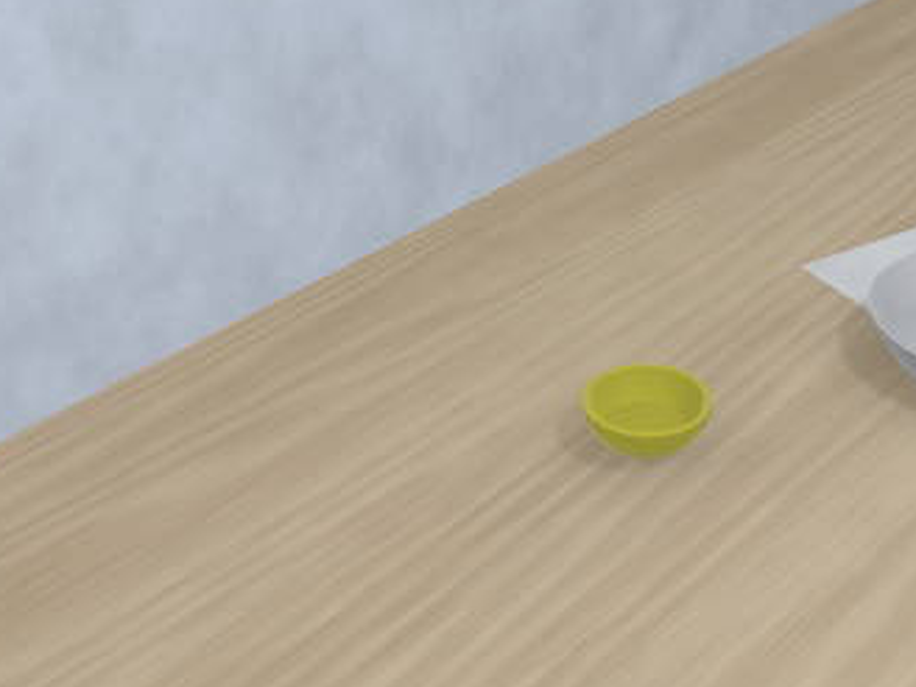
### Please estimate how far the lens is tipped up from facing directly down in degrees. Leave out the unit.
58

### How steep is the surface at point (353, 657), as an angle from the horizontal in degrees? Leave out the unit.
0

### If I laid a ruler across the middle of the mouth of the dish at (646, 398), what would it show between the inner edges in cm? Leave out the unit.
5

